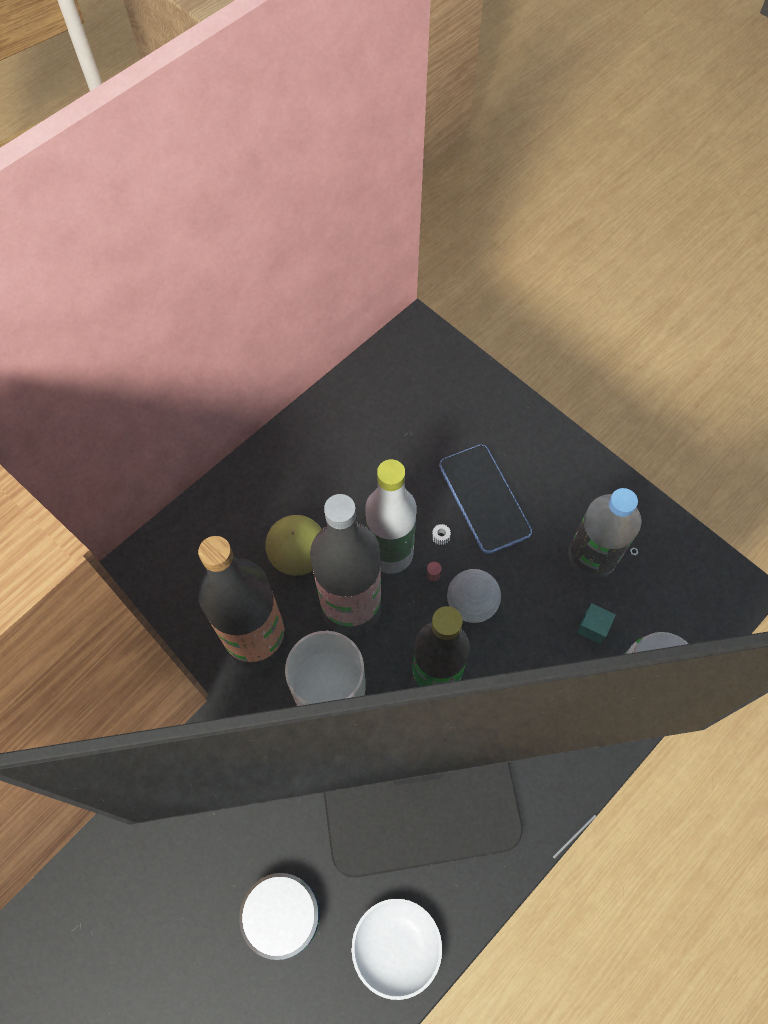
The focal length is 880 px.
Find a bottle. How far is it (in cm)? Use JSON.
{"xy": [392, 517], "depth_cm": 99.5}
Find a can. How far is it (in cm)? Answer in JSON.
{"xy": [279, 916], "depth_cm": 93.8}
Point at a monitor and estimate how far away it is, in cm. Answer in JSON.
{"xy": [402, 751], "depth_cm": 74.6}
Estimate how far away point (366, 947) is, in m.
0.951
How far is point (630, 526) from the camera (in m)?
1.017
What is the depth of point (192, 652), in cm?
109.5
